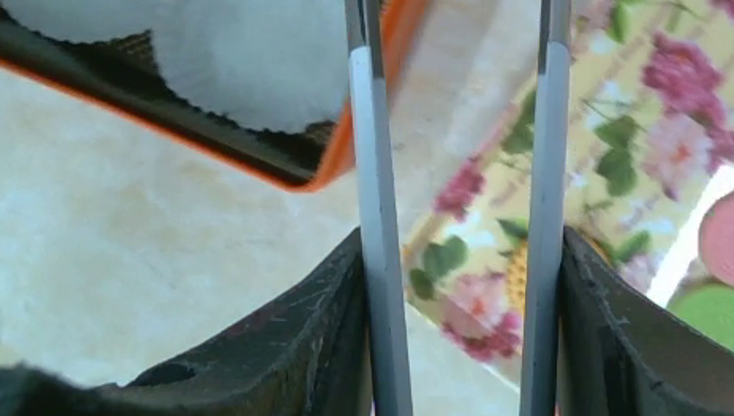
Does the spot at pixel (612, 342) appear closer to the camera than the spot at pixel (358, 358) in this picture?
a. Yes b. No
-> a.
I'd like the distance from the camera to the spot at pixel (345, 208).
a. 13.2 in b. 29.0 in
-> a.
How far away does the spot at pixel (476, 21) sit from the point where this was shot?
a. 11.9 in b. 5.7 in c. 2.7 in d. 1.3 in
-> a.
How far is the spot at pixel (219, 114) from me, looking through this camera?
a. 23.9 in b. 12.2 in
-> b.
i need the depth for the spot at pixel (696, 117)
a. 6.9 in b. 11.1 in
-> b.
